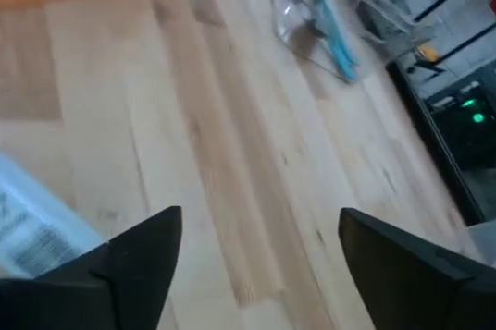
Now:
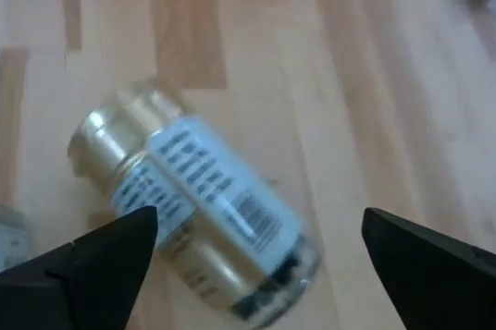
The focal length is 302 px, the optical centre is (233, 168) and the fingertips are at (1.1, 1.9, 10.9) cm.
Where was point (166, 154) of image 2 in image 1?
out of view
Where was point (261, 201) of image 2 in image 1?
[62, 236]
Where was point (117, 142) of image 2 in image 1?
out of view
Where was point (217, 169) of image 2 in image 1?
[5, 206]
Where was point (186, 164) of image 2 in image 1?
out of view
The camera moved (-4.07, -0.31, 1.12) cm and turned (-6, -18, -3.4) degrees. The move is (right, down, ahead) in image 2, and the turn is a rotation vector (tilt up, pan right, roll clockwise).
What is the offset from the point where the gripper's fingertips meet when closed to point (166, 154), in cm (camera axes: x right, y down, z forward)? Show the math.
Match in image 1: out of view, so can't triangulate
Depth by eye ≈ 12.0 cm
Right of the camera = (x - centre x) * depth / focal length = (166 - 233) * 12.0 / 302 = -2.7 cm
Down from the camera = (y - centre y) * depth / focal length = (154 - 168) * 12.0 / 302 = -0.6 cm
From the fingertips = (right, down, depth) - fingertips = (-2.7, -0.6, 12.0) - (1.1, 1.9, 10.9) = (-3.8, -2.5, 1.1) cm
Between the fingers? no
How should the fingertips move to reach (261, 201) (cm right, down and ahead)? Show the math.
Match in image 1: (62, 236)
Lens distortion: small
Corrected for the turn = (62, 236) rotated by (6, 18, 3.4) degrees = (171, 191)
Parallax in x = 171 - 261 = -90 px
Pixels from centre = 171 - 233 = -62 px
Depth = (focal length * move right - pixels from centre * move ahead) / parallax = (302 * (-4.07) - (-62) * 1.12) / (-90) = (-1229.14 - (-69.44)) / (-90) = -1159.7 / (-90) = 12.9 cm
Right of the camera = (x - centre x) * depth / focal length = (261 - 233) * 12.9 / 302 = 1.2 cm
Down from the camera = (y - centre y) * depth / focal length = (201 - 168) * 12.9 / 302 = 1.4 cm
From the fingertips = (right, down, depth) - fingertips = (1.2, 1.4, 12.9) - (1.1, 1.9, 10.9) = (0.1, -0.5, 2.0) cm
Between the fingers? no
